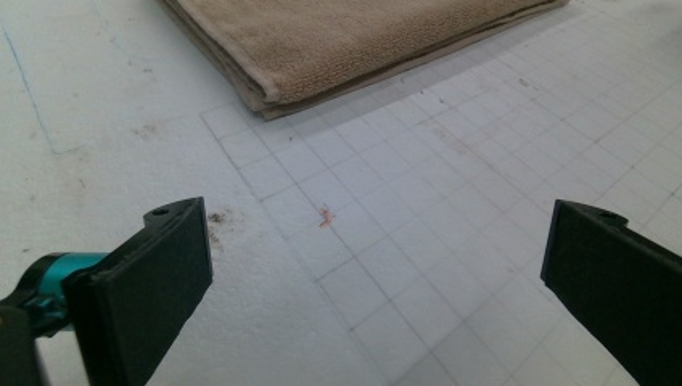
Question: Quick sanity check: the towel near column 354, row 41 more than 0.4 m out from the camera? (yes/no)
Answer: No.

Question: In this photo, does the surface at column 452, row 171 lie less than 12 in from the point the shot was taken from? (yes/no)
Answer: Yes.

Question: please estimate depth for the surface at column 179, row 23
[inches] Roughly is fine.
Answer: Somewhere near 10 in.

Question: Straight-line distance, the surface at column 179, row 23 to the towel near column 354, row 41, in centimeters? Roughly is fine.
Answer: Around 13 cm.

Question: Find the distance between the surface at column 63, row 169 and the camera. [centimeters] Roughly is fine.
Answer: 16 cm or so.

